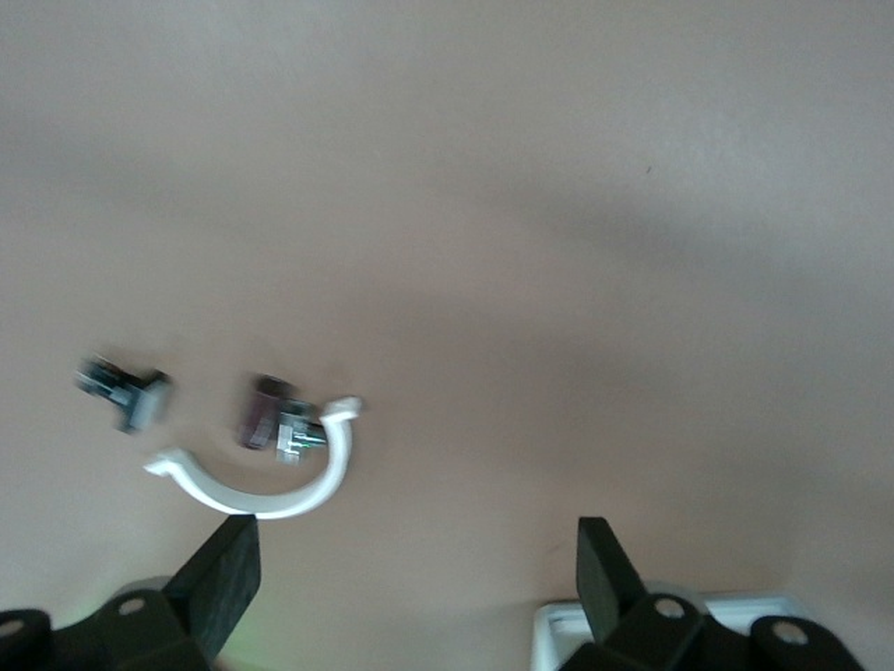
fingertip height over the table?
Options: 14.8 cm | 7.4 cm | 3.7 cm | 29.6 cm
29.6 cm

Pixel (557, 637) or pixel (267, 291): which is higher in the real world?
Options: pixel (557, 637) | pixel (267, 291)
pixel (557, 637)

